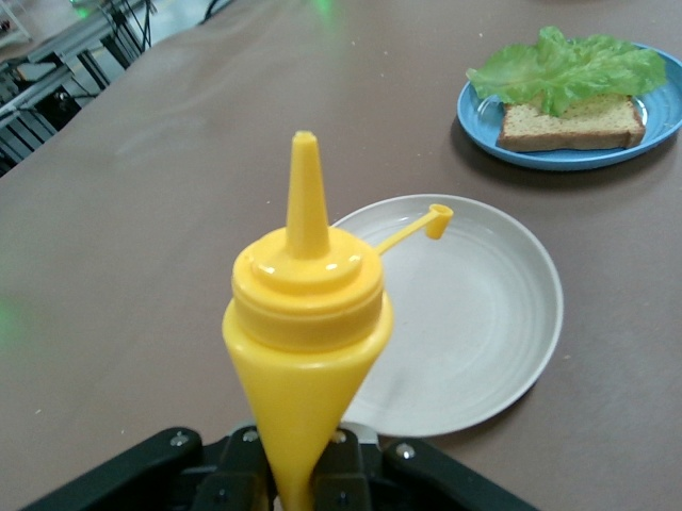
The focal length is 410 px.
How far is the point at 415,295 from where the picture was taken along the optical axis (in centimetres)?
31.7

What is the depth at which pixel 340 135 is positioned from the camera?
19.01 inches

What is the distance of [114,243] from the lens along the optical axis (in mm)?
468

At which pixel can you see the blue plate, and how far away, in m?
[553, 160], 0.336 m

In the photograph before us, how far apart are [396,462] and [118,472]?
69mm

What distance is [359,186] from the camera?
41.8cm

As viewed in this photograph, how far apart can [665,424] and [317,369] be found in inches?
9.45

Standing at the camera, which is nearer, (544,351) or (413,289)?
(544,351)

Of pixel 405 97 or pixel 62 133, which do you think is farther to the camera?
pixel 62 133

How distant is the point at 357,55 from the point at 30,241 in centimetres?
50.6

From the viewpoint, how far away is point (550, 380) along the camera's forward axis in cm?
25.7

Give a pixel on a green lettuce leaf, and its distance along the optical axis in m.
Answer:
(564, 65), 0.394 m

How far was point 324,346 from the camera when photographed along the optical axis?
90 millimetres

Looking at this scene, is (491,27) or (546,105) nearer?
(546,105)

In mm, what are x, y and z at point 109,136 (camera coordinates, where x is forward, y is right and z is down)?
(652, -373, -192)

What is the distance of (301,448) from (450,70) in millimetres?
514

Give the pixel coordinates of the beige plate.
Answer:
(469,319)

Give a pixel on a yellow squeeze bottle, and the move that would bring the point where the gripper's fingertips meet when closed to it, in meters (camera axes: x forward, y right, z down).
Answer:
[307, 319], offset (-0.078, 0.003, -0.047)

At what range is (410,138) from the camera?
0.445 metres

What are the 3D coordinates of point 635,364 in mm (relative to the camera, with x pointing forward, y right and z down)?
(250, 179, 66)

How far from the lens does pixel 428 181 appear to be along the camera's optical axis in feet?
1.304
